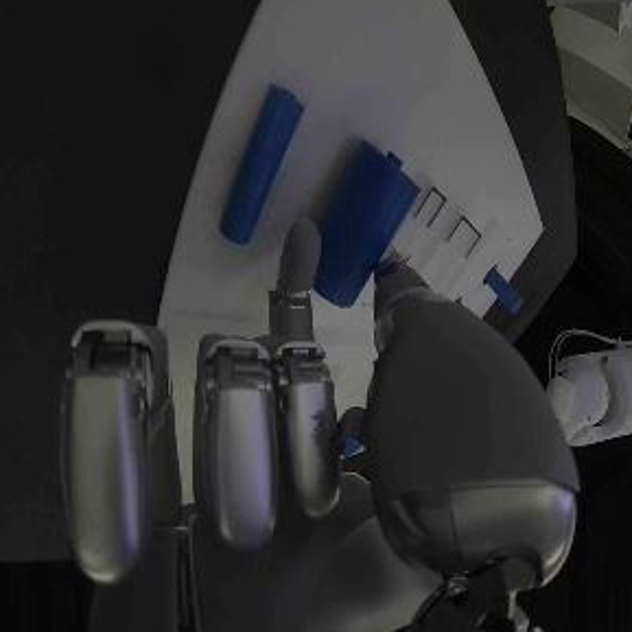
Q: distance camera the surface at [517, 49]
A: 5.3 inches.
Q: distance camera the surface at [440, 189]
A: 6.9 inches.
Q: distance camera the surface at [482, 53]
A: 5.1 inches.
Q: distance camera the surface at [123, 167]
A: 3.7 inches.
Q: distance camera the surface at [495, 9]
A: 4.5 inches.
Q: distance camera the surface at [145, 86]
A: 3.2 inches.
